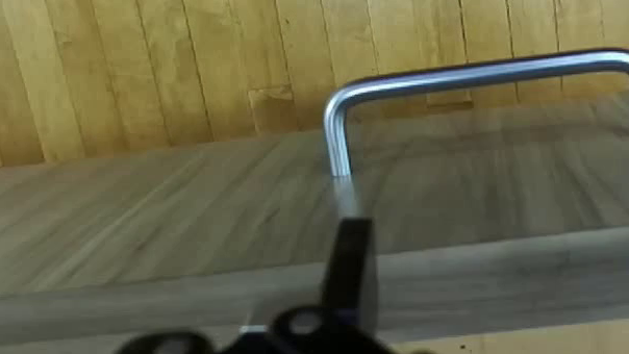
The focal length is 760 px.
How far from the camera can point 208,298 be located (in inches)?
7.76

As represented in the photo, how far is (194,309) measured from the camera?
0.653ft

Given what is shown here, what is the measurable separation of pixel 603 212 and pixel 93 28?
0.936 meters

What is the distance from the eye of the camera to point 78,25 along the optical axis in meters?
1.029

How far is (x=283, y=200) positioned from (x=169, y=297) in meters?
0.058

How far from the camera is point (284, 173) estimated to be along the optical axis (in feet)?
0.908

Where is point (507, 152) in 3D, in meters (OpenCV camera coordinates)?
(0.065, -0.008, 0.251)

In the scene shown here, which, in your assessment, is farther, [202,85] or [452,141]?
[202,85]

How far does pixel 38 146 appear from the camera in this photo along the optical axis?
1087 mm

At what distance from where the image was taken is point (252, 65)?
1.003 meters

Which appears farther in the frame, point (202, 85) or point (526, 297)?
point (202, 85)

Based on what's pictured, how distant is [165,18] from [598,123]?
32.14 inches

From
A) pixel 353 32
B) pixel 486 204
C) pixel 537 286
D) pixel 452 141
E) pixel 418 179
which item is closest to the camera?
pixel 537 286

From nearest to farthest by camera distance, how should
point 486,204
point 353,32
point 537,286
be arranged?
point 537,286 < point 486,204 < point 353,32

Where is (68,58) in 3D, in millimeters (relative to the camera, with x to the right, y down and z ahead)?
(-313, -154, 1045)

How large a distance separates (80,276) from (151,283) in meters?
0.024

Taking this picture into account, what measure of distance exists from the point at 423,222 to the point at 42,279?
0.336ft

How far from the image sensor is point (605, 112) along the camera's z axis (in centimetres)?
27.6

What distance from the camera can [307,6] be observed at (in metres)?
0.969

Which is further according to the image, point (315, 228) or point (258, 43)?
point (258, 43)

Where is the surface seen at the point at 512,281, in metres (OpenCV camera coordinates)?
(0.048, 0.026, 0.181)

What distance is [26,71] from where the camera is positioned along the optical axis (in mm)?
1059

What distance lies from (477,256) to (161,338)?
0.290ft
